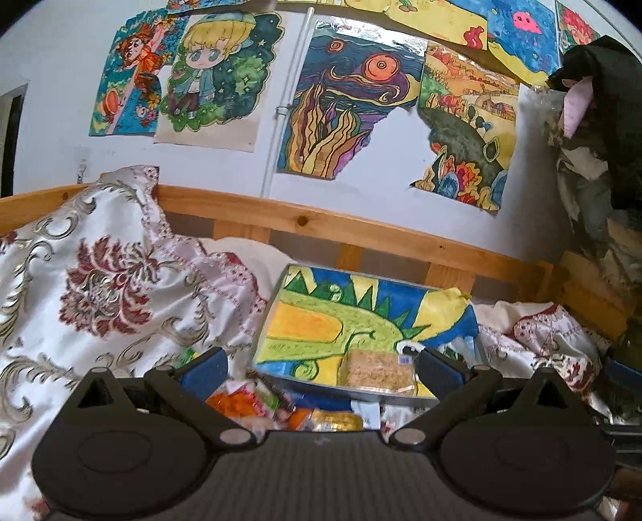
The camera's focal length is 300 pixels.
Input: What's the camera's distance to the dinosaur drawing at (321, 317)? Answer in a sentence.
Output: It's roughly 19.3 inches from the lens.
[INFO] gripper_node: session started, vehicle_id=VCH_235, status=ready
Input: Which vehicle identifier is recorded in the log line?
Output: The recorded vehicle identifier is VCH_235.
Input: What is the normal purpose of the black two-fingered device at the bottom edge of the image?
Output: It is a gripper, which is normally used to grasp and hold objects.
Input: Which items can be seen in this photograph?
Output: The view includes colourful pictures on a wall, a wooden bed frame, patterned bedding, a box with a dinosaur picture, several wrapped packets and a black gripper.
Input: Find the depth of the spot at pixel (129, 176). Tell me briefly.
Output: Estimated at 16.8 inches.
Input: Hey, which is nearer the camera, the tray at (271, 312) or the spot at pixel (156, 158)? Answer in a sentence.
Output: The tray at (271, 312) is the nearer one.
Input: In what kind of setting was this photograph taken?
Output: It was taken at a bed with a wooden frame and patterned bedding, beside a white wall.
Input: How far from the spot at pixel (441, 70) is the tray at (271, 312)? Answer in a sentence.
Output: My estimate is 24.6 inches.
